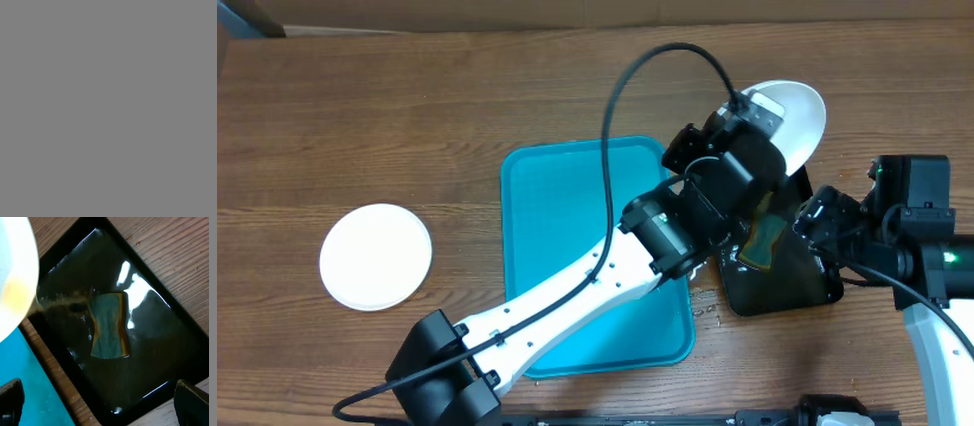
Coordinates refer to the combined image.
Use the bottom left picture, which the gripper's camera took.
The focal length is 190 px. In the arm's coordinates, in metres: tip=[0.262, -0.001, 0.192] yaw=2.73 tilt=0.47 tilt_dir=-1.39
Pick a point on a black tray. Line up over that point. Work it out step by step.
Black tray: pixel (158, 363)
Where the gripper would land: (134, 338)
Error right in the picture ≈ 0.034 m
Error up in the picture ≈ -0.034 m
Picture right, in the arm's axes = (cos(yaw), sin(yaw)) = (cos(2.73), sin(2.73)) = (-0.916, 0.400)
Picture up, in the arm's axes = (-sin(yaw), cos(yaw)) = (-0.400, -0.916)
Move = error right × picture right + error up × picture up = 0.034 × (-0.916, 0.400) + (-0.034) × (-0.400, -0.916) = (-0.018, 0.045) m
Target = tip + move = (0.262, -0.001) + (-0.018, 0.045) = (0.244, 0.044) m
Distance to move = √((-0.018)² + 0.045²) = 0.048 m
Lined up already (within 0.02 m)? 0.048 ≥ 0.02, so no
